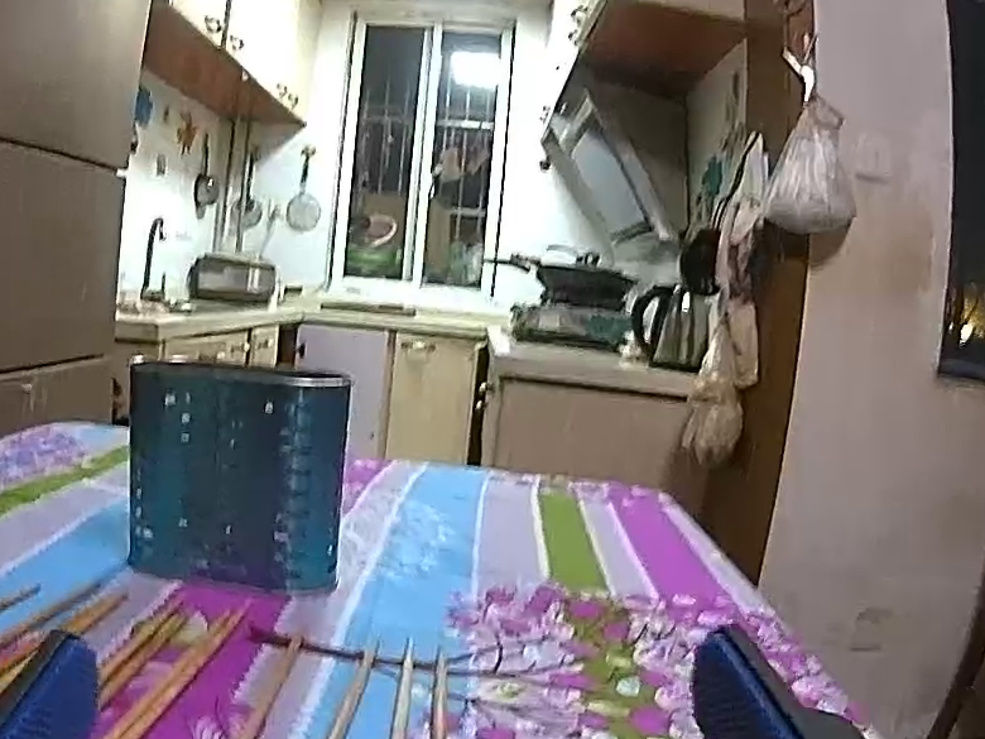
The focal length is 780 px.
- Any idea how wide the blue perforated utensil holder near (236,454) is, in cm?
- 14 centimetres or so.
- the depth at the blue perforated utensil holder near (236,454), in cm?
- 48 centimetres or so.
